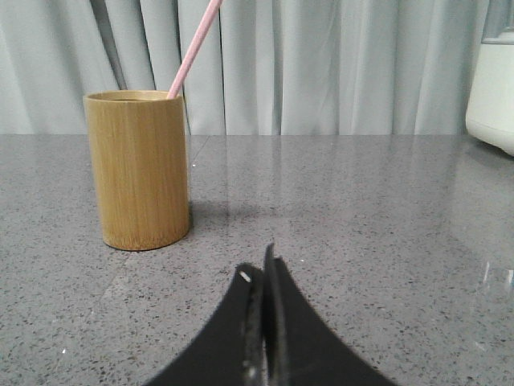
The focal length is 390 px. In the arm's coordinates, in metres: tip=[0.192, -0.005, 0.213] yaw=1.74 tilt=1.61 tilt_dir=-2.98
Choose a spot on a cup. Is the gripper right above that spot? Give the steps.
Cup: at (134, 126)
Going straight down, the gripper lands: below the picture
Error right in the picture ≈ -0.098 m
Error up in the picture ≈ 0.211 m
Picture right, in the arm's axes = (cos(yaw), sin(yaw)) = (cos(1.74), sin(1.74)) = (-0.168, 0.986)
Picture up, in the arm's axes = (-sin(yaw), cos(yaw)) = (-0.986, -0.168)
Move = error right * picture right + error up * picture up = -0.098 * (-0.168, 0.986) + 0.211 * (-0.986, -0.168) = (-0.192, -0.132) m
New position = tip + move = (0.192, -0.005) + (-0.192, -0.132) = (0.000, -0.137) m
Length of the move = sqrt((-0.192)^2 + (-0.132)^2) = 0.233 m
Lined up (within 0.02 m)? 0.233 >= 0.02, so no
